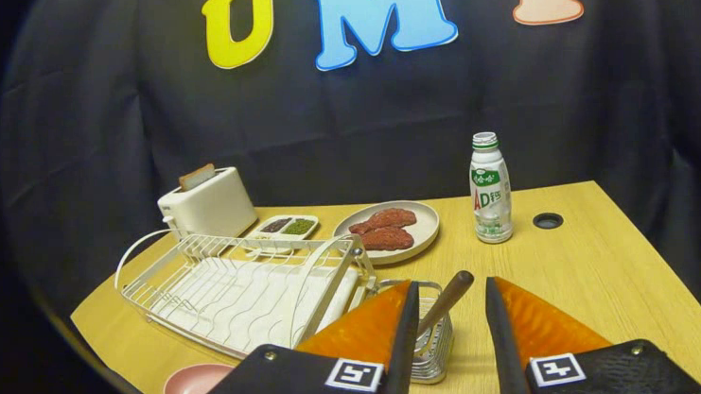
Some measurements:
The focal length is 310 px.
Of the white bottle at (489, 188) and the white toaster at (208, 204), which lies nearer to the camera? white bottle
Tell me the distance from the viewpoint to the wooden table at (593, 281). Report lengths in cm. 29.3
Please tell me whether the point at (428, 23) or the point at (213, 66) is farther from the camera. point at (213, 66)
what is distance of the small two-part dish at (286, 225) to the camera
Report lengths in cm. 70.2
